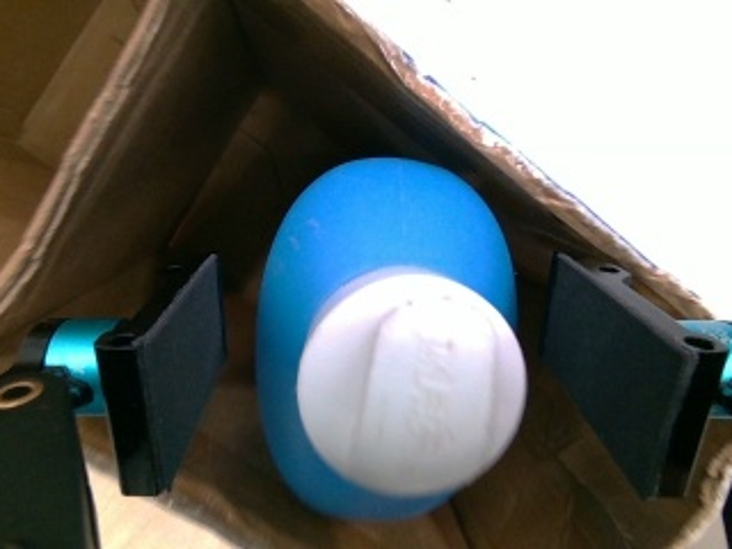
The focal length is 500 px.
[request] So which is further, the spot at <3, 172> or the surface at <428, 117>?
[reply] spot at <3, 172>
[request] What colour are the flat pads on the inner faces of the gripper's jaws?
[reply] The pads are dark grey, almost black.
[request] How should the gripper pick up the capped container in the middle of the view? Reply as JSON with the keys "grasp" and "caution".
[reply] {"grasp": "Close the two padded jaws on opposite sides of the body, then lift it straight up", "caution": "Avoid catching the cardboard walls and don't squeeze harder than needed"}
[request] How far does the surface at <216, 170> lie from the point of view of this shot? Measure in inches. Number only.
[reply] 10
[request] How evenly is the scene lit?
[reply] The lighting is uneven, with a washed-out bright area at the upper right and deep shadow inside the cardboard.
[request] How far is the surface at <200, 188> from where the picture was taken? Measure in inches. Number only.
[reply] 9
